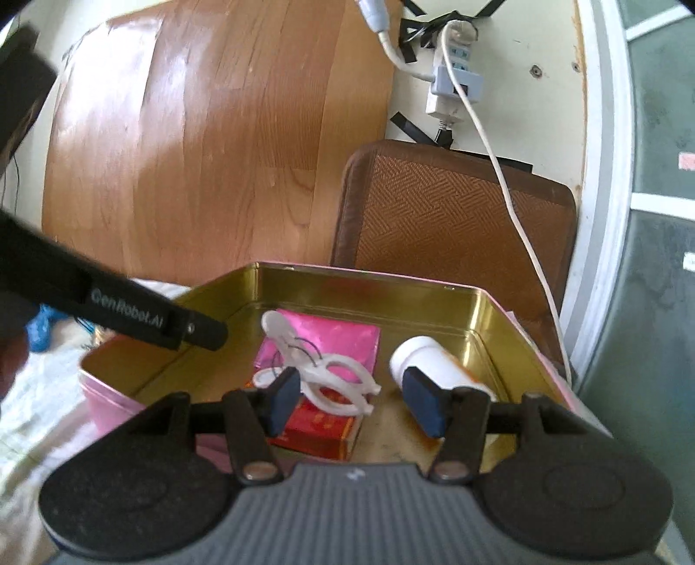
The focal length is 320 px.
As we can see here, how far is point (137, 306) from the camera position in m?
0.097

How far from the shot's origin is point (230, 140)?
404mm

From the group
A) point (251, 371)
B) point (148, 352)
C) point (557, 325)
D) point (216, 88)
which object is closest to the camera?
point (148, 352)

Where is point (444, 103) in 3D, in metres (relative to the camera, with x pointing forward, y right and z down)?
(0.355, 0.115, -0.258)

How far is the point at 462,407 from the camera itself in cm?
8.4

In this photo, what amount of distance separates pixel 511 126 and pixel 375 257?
293mm

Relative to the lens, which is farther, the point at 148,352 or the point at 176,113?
the point at 176,113

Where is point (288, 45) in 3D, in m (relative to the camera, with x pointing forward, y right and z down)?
(0.354, -0.098, -0.371)

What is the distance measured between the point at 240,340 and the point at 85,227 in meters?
0.465

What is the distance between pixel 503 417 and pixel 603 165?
479 mm

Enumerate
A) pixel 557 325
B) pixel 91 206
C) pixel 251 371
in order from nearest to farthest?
pixel 251 371 < pixel 557 325 < pixel 91 206

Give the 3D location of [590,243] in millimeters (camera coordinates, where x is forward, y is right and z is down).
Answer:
(390, 354, -87)

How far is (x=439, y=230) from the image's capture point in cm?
42.5

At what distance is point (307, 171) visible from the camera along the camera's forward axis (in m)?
0.424

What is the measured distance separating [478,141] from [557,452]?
17.90 inches

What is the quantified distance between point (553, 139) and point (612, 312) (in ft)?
0.907

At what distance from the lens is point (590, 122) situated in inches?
14.03

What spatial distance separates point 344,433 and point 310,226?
0.329 meters

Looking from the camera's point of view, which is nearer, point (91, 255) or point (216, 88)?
point (216, 88)

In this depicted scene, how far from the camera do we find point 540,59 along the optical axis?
1.138 feet

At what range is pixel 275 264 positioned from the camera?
411 millimetres

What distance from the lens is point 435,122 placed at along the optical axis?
39.6cm

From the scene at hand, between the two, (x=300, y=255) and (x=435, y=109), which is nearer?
(x=435, y=109)
